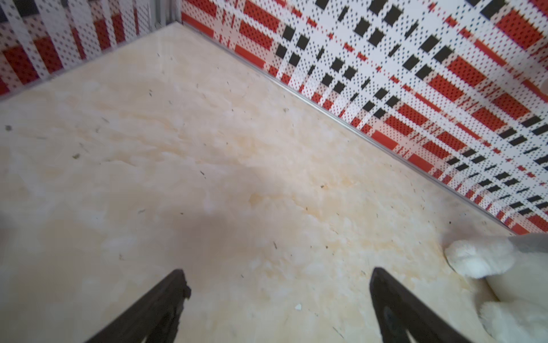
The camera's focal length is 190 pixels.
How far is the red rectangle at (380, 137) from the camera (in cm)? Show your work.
Real span: about 6.5 cm
Edges: (373, 133), (395, 146)
Span in pixels = sqrt((395 - 373)^2 + (146 - 133)^2) = 26 px
Depth = focal length * real span / span in pixels = 190 * 6.5 / 26 = 47.5 cm
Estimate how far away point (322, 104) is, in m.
0.451
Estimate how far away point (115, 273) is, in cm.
14.5
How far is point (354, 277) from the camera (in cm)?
22.7
